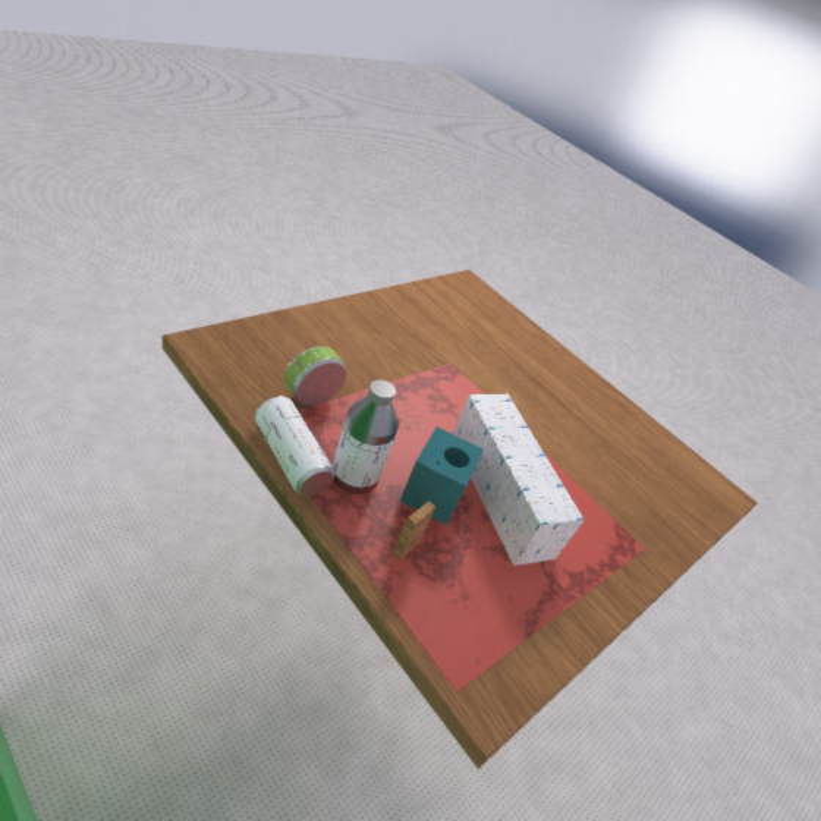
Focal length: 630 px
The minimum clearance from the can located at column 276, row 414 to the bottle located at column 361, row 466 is 1.0 cm.
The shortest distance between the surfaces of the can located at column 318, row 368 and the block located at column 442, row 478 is 15.7 cm.
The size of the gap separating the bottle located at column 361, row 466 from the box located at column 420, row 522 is 8.2 cm.
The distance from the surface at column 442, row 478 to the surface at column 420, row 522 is 7.3 cm.
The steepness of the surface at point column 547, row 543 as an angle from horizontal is 90 deg.
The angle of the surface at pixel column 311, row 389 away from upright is 0 deg.
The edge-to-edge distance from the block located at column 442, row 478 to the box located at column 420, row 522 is 4.3 cm.
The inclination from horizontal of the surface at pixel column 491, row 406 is 0 deg.
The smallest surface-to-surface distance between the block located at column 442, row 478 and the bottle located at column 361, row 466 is 3.5 cm.
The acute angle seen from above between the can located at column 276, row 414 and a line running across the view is 58 deg.
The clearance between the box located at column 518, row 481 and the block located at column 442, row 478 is 1.7 cm.
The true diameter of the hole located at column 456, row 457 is 3.4 cm.
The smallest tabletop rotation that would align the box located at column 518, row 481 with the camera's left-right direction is 71 deg.
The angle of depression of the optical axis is 40 deg.
